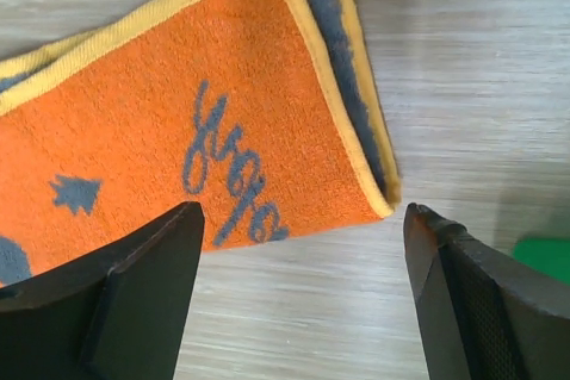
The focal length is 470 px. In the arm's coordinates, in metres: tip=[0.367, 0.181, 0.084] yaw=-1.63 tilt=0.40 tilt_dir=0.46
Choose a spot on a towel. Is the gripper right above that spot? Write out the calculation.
Towel: pixel (227, 95)
Where the gripper would land: (333, 120)
Offset right in the image ≈ -0.050 m
Offset up in the image ≈ 0.007 m
Image right, in the arm's axes = (cos(yaw), sin(yaw)) = (cos(-1.63), sin(-1.63)) = (-0.059, -0.998)
Image up, in the arm's axes = (-sin(yaw), cos(yaw)) = (0.998, -0.059)
Move = offset right × image right + offset up × image up = -0.050 × (-0.059, -0.998) + 0.007 × (0.998, -0.059) = (0.010, 0.049) m
Goal = tip + move = (0.367, 0.181) + (0.010, 0.049) = (0.377, 0.230) m
Distance to move = √(0.010² + 0.049²) = 0.050 m
Lined up (within 0.02 m)? 0.050 ≥ 0.02, so no
